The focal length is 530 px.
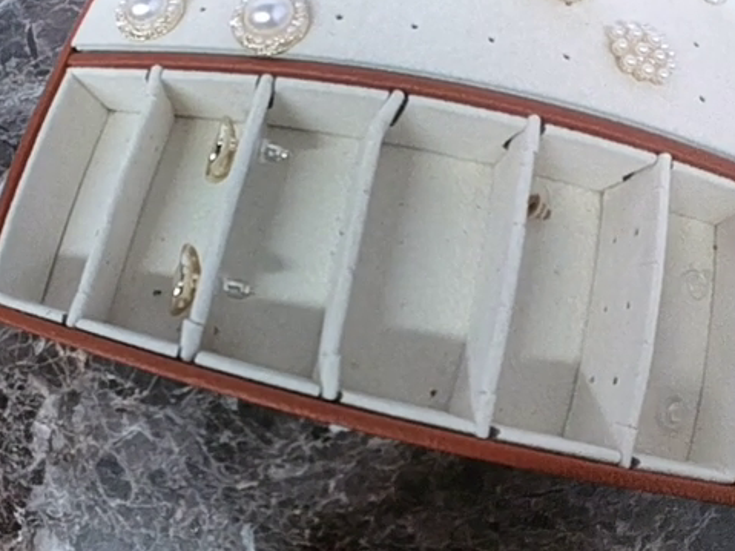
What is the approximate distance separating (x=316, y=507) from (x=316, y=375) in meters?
0.03

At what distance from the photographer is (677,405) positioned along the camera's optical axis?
91 mm

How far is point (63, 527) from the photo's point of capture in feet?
0.32

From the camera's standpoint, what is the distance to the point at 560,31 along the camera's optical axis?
0.296 feet

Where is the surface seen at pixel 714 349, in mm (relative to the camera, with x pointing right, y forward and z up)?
(71, 91, -14)

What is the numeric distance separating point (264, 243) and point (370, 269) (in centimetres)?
2.2

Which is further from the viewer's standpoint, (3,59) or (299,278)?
(3,59)

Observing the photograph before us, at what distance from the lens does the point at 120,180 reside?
0.295ft

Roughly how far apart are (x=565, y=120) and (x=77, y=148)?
104 mm

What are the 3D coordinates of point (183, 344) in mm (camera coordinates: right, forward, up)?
(-30, 83, -11)

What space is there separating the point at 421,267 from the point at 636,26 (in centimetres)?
6.5

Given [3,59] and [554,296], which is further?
[3,59]

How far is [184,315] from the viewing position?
0.328ft

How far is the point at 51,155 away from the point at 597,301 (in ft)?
0.38

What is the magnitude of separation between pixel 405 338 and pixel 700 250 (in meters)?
0.07

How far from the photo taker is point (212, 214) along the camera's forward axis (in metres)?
0.11

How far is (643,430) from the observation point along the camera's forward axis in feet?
0.30

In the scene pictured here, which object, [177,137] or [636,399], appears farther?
[177,137]

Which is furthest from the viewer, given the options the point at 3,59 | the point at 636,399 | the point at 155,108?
the point at 3,59

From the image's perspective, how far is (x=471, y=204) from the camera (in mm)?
104

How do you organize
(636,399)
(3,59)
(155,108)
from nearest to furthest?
(636,399), (155,108), (3,59)

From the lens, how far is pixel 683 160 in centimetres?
8.4

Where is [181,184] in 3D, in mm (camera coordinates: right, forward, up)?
(-40, 109, 20)
